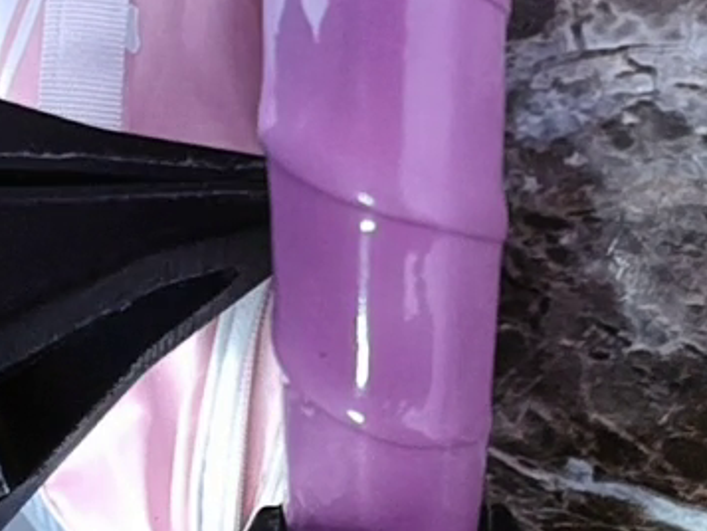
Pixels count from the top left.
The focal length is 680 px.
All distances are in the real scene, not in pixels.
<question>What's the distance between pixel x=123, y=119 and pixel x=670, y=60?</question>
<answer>The vector from pixel x=123, y=119 to pixel x=670, y=60 has a length of 104 mm.</answer>
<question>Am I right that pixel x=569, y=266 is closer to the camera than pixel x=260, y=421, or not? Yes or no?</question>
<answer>Yes</answer>
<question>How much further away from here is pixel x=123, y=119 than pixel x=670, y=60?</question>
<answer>Taking pixel x=670, y=60 as the reference, pixel x=123, y=119 is farther away by 58 mm.</answer>
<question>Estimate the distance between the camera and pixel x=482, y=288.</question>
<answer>Pixel x=482, y=288 appears at a camera distance of 70 mm.</answer>
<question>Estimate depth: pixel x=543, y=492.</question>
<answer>Measured from the camera, pixel x=543, y=492 is 103 mm away.</answer>
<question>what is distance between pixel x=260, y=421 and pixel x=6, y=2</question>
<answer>Pixel x=6, y=2 lies at a distance from pixel x=260, y=421 of about 119 mm.</answer>
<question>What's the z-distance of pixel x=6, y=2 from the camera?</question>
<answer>Pixel x=6, y=2 sits 147 mm from the camera.</answer>
